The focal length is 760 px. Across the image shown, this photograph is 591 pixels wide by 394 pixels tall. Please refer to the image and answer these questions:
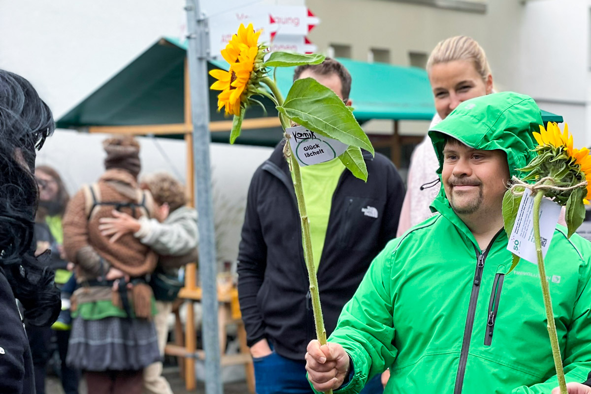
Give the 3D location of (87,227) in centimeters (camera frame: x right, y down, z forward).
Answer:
(-124, 18, 453)

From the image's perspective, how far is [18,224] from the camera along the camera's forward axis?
1828 millimetres

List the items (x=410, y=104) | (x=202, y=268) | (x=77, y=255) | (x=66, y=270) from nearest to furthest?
(x=202, y=268) < (x=77, y=255) < (x=66, y=270) < (x=410, y=104)

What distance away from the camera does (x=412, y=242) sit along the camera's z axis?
2059 millimetres

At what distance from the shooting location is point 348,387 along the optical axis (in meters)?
1.92

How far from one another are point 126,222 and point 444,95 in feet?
7.81

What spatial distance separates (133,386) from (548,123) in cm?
363

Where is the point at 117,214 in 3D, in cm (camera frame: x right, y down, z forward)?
(-107, 11, 454)

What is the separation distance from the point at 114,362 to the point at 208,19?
86.5 inches

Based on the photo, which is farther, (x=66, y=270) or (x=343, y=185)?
(x=66, y=270)

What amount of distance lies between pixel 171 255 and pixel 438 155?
2999 millimetres

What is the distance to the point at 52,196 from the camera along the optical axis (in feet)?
19.5

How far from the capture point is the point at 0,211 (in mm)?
1784

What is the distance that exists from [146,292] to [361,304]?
2.84 meters

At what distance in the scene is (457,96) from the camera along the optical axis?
2830mm

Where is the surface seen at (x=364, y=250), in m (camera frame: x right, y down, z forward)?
(0.26, 0.20, 2.84)

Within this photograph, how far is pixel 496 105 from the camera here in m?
1.96

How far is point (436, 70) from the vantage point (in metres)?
2.86

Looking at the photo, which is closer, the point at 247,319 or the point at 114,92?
the point at 247,319

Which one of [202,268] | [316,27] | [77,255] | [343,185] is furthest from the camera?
[316,27]

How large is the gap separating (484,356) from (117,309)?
3120mm

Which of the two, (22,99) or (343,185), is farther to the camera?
(343,185)

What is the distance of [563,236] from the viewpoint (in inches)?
74.5
